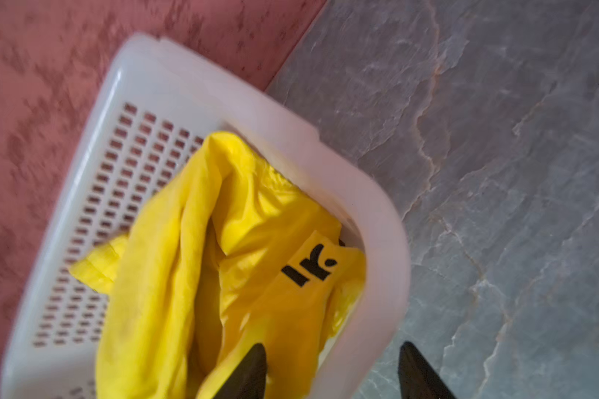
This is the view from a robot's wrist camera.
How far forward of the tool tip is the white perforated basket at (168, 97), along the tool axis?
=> Approximately 0.140 m.
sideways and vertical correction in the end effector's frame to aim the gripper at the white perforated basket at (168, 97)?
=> 0.117 m to the left; 0.079 m up.
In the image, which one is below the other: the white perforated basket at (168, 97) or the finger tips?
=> The finger tips.
